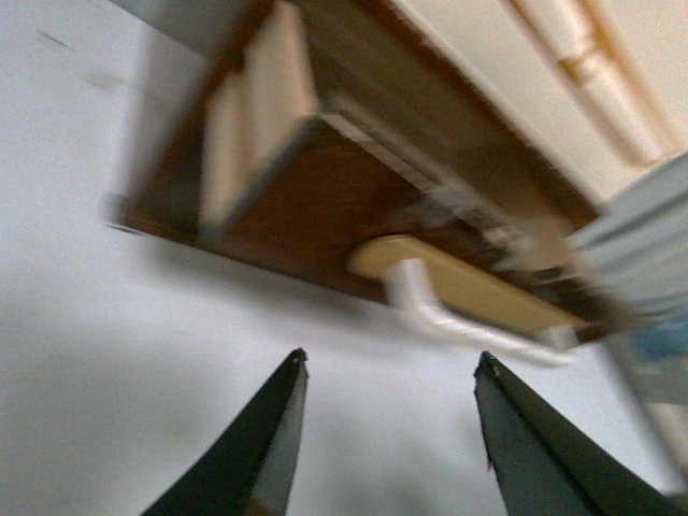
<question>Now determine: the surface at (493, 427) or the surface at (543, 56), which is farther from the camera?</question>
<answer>The more distant is the surface at (543, 56).</answer>
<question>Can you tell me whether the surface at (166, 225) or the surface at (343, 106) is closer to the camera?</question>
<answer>I'd say the surface at (343, 106).</answer>
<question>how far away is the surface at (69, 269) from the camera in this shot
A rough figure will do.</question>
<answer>Depth: 255 mm.</answer>
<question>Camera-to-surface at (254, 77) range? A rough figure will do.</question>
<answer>Roughly 197 mm.</answer>
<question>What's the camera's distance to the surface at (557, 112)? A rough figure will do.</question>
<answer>281 mm or so.</answer>
